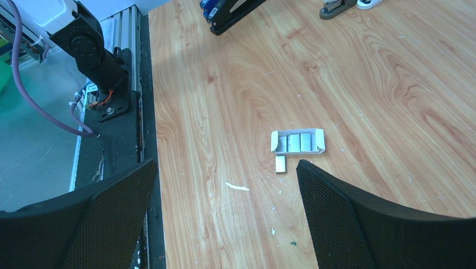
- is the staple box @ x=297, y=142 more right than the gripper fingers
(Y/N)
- Y.
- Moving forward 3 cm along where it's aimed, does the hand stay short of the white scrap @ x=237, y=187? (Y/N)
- Y.
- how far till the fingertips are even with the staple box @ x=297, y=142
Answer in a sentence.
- The fingertips would come level with the staple box @ x=297, y=142 after a forward move of 4.4 in.
